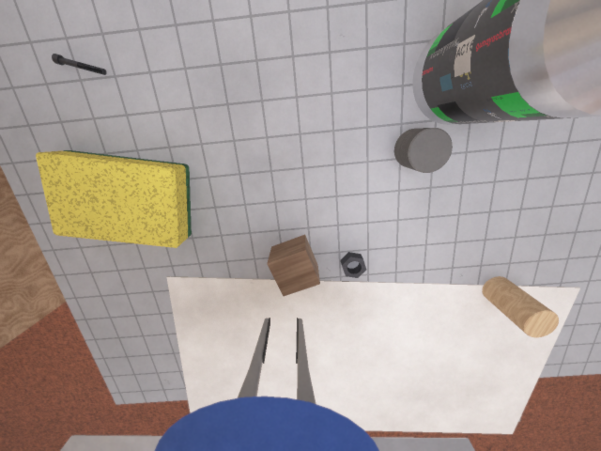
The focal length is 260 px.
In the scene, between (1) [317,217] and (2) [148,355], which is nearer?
(1) [317,217]

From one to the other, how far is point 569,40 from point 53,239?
13.46 inches

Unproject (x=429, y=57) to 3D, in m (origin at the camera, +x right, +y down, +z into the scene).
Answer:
(0.080, -0.104, 0.158)

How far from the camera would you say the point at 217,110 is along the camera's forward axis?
189 mm

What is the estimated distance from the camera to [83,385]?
1.509 metres

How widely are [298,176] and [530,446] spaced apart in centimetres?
258.2

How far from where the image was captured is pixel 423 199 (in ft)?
0.692

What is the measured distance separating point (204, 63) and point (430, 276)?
25.3 centimetres

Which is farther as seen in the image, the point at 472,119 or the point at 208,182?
the point at 208,182

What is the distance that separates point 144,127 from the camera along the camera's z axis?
193 mm

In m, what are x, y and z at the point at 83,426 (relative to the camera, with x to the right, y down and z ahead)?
(-1.387, 1.279, 1.630)

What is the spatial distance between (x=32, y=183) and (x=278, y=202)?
0.201 m

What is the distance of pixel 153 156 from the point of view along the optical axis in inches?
7.88

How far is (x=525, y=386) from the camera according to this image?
0.280 meters

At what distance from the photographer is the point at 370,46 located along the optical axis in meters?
0.175

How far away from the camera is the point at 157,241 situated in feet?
0.641

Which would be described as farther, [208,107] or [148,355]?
[148,355]
